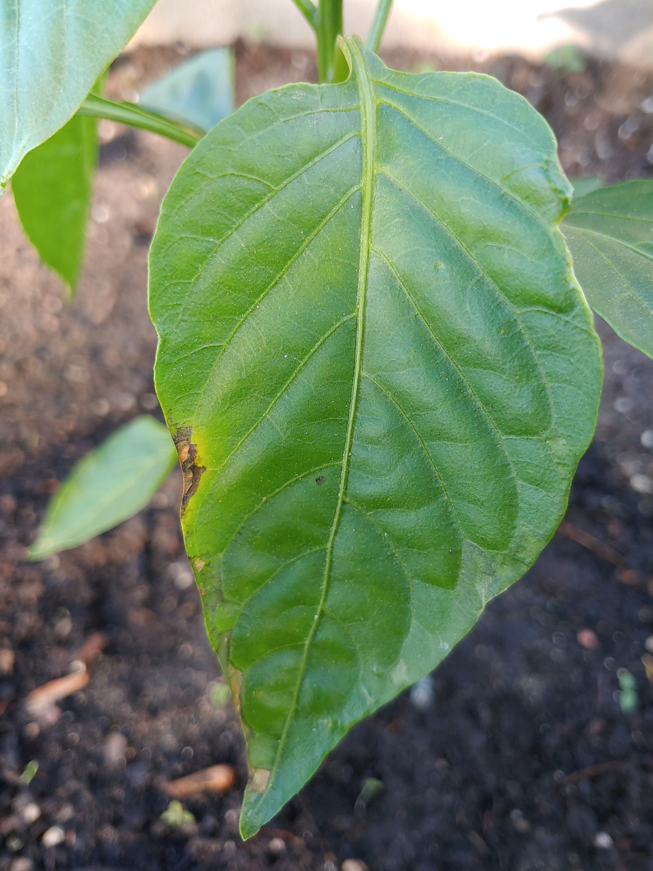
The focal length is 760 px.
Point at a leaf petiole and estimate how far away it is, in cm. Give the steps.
Location: (140, 119)
Edges: (84, 102), (200, 139)
Size in the image = sqrt((200 - 84)**2 + (139 - 102)**2) = 122 px
True size ~ 2.3 cm
Depth = focal length * true size / size in the image = 760 * 2.3 / 122 = 14.3 cm
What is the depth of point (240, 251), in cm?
11.5
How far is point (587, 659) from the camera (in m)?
0.217
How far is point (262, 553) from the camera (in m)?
0.120
